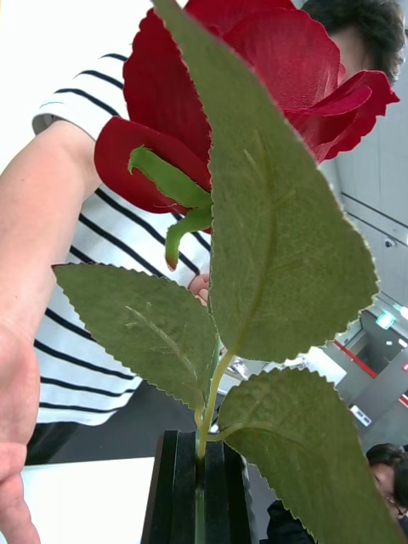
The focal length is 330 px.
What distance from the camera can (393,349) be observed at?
5000mm

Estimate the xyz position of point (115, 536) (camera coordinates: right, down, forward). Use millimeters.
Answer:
(-149, 454, 564)

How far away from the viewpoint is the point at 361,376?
4.844 metres

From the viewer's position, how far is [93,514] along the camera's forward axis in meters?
0.567

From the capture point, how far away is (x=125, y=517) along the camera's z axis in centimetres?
61.6

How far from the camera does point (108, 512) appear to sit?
0.594 meters

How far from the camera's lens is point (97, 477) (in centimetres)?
64.2

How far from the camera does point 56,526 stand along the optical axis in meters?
0.500

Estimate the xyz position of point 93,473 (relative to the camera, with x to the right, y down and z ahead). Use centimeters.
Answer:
(-21.1, 39.2, 64.4)

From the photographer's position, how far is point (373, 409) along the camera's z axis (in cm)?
469.2

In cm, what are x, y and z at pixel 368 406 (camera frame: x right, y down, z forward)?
(237.0, 191.8, 470.7)

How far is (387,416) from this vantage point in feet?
15.341
